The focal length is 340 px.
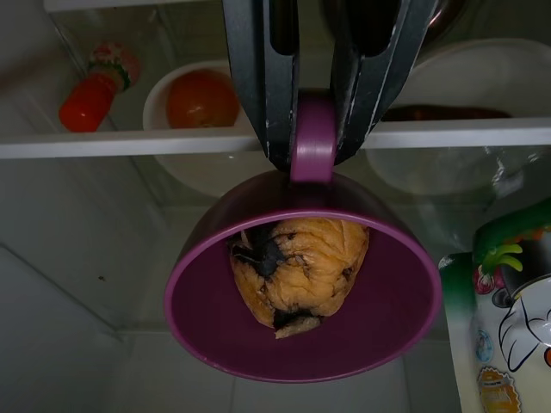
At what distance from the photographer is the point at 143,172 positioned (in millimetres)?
373

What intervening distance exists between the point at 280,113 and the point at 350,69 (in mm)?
18

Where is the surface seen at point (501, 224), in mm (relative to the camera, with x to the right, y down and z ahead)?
(110, 7, 163)

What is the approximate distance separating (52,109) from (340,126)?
25.4 centimetres

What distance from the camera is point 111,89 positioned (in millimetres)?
266

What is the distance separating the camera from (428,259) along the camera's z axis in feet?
0.326

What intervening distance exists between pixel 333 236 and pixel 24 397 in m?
0.264

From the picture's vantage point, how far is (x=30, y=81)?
0.241 meters

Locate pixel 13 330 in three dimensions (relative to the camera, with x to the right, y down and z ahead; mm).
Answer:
(-179, 84, 234)

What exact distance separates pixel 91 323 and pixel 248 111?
0.306 meters

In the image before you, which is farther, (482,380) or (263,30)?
(482,380)

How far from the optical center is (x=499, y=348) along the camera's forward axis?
148mm

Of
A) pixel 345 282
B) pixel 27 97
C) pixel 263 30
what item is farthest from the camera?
pixel 27 97

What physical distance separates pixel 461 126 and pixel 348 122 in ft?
0.223

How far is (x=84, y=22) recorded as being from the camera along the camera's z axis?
0.270 meters

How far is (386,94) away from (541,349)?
0.128 metres

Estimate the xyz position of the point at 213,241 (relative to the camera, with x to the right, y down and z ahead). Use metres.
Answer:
(-0.017, 0.009, 0.096)

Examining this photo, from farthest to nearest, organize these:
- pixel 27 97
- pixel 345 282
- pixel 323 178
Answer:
pixel 27 97 > pixel 345 282 > pixel 323 178

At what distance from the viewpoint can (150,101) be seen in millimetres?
248

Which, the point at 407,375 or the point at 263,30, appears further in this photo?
the point at 407,375

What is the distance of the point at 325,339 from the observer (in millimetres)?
161

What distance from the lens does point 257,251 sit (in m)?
0.129

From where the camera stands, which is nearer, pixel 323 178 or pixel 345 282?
pixel 323 178
